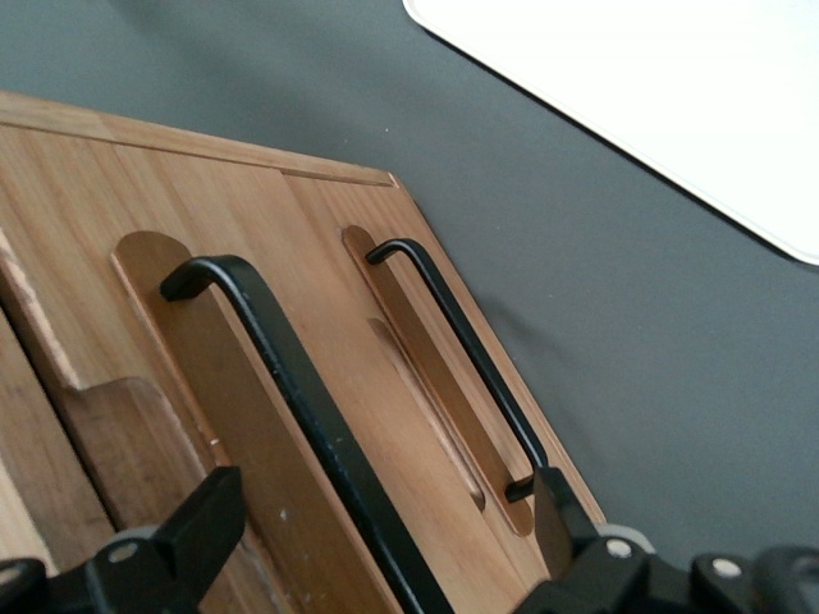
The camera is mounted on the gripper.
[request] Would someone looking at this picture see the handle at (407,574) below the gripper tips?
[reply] yes
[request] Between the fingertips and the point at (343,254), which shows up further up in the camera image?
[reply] the point at (343,254)
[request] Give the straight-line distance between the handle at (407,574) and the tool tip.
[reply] 0.029 m
